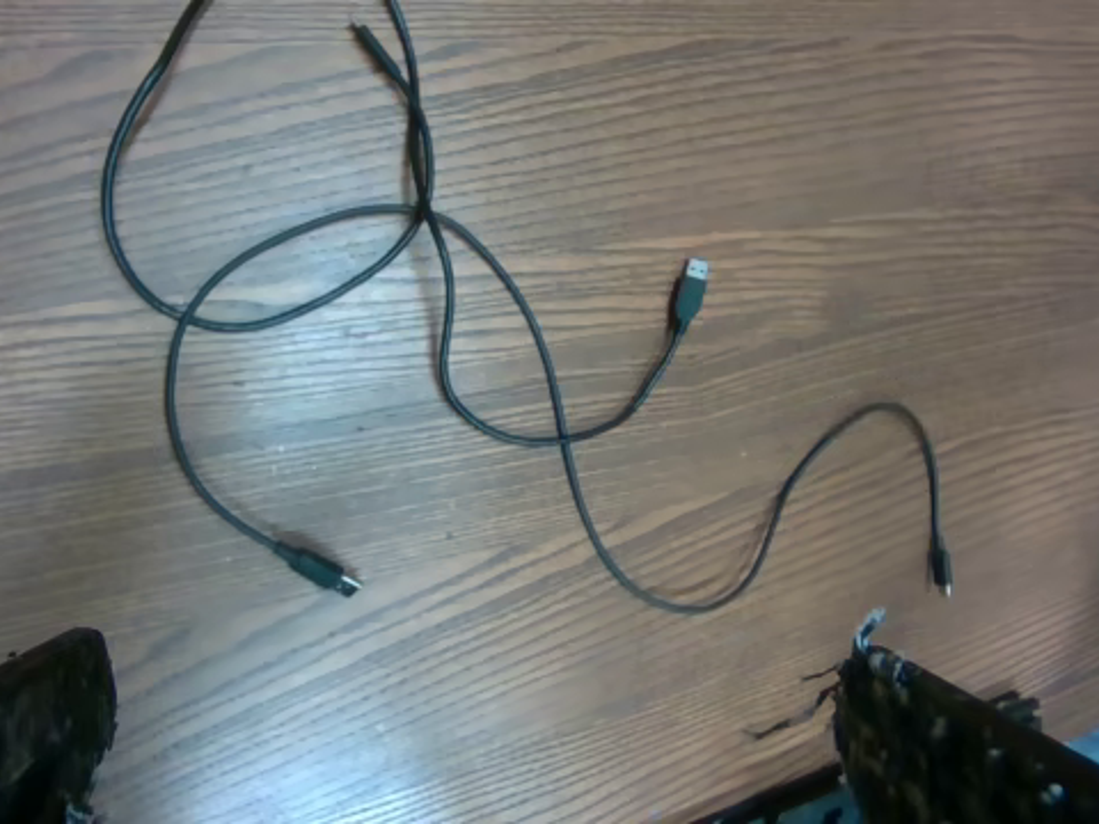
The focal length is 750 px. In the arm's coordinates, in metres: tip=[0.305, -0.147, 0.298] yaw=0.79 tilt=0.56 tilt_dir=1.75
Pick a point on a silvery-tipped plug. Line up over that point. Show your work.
Silvery-tipped plug: at (340, 577)
Spot straight below the gripper: (282, 473)
Offset right in the image: about 0.029 m
Offset up in the image: about -0.055 m
Image right, in the arm's axes = (cos(yaw), sin(yaw)) = (cos(0.79), sin(0.79)) = (0.704, 0.710)
Image up, in the arm's axes = (-sin(yaw), cos(yaw)) = (-0.710, 0.704)
Move = offset right * image right + offset up * image up = 0.029 * (0.704, 0.710) + (-0.055) * (-0.710, 0.704) = (0.059, -0.018) m
Target = tip + move = (0.305, -0.147) + (0.059, -0.018) = (0.364, -0.165) m
Distance to move = sqrt(0.059^2 + (-0.018)^2) = 0.062 m
Lined up before moving (within 0.02 m)? 0.062 >= 0.02, so no
